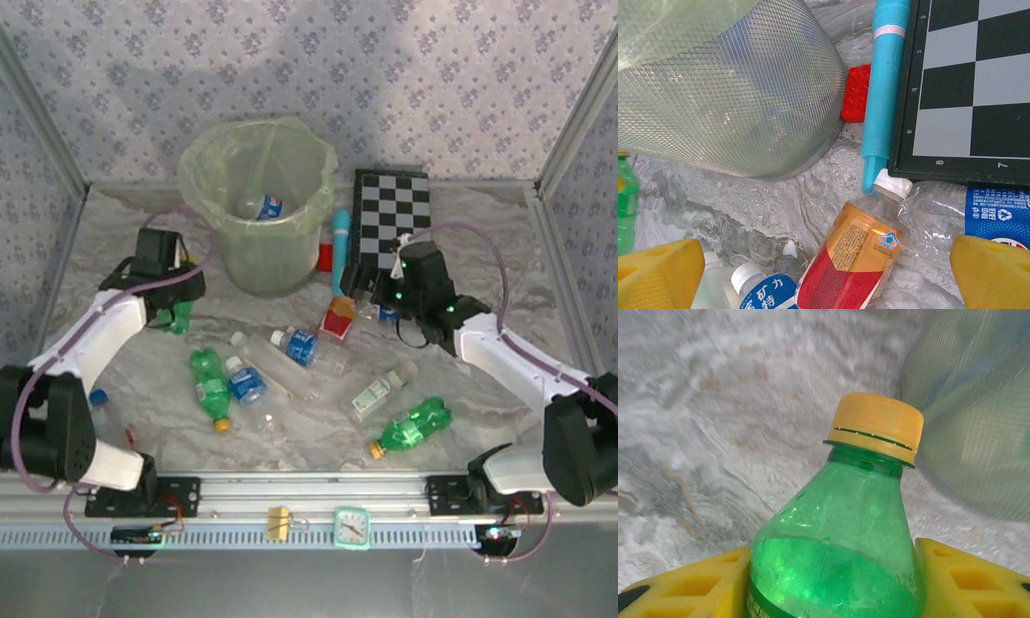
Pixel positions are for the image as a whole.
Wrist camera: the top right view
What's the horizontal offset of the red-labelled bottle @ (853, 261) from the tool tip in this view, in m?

0.020 m to the right

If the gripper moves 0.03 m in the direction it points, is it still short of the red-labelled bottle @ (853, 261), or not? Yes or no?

yes

